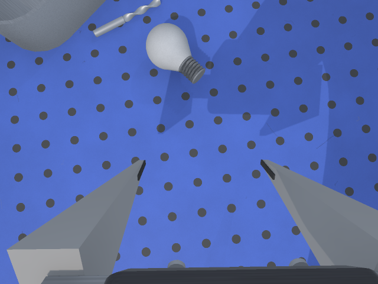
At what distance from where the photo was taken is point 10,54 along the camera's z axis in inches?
7.93

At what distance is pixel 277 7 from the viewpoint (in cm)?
20.5

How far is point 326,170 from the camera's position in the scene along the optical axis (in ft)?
0.626

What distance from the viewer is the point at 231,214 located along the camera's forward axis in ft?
0.615

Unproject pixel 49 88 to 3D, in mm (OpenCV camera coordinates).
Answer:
(-135, -52, 198)

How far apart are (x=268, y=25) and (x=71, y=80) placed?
20.0 cm

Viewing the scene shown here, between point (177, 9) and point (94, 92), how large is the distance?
11.6cm

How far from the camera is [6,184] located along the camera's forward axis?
19.1 centimetres

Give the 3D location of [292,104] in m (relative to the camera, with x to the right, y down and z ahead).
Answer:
(0.099, -0.035, 0.196)

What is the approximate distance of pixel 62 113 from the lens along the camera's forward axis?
0.644ft

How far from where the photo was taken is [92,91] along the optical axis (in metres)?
0.198

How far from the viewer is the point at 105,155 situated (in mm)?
193

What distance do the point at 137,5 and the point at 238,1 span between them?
100 millimetres

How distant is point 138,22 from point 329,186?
24.0 cm
